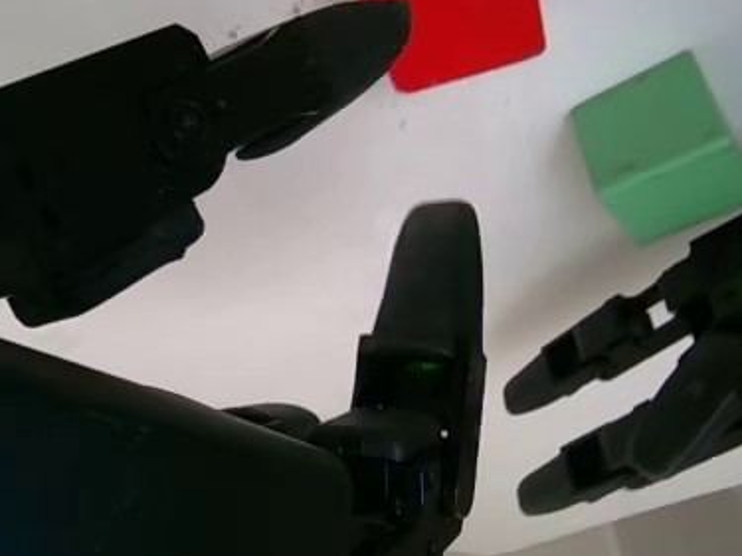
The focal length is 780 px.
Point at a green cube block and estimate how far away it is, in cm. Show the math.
Location: (667, 163)
Opposite edges: (625, 83), (693, 221)
Size in the image = sqrt((693 - 625)^2 + (221 - 83)^2) = 154 px
Actual size ≈ 5.9 cm
Distance from the camera = focal length * actual size / size in the image = 780 * 5.9 / 154 = 29.9 cm
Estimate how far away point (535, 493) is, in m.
0.379
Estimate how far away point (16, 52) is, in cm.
29.2
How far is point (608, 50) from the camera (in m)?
0.290
